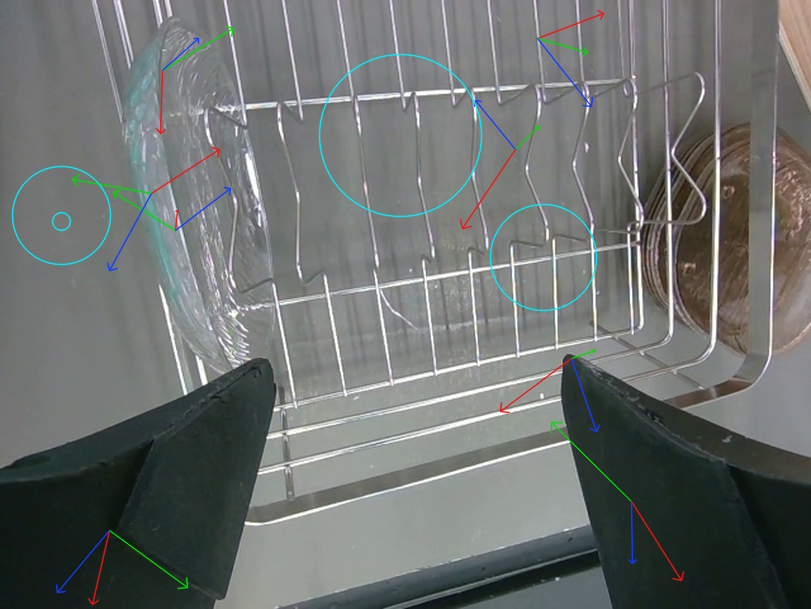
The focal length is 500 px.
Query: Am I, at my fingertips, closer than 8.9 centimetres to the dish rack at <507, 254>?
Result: No.
